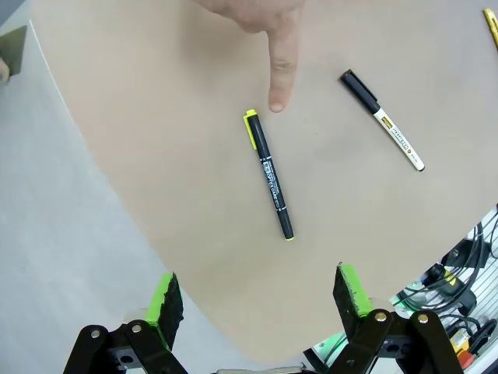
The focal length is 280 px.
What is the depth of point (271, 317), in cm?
30.2
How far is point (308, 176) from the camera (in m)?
0.277
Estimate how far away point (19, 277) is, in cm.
119.5
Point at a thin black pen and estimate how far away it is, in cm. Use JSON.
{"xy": [269, 173], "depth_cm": 26.6}
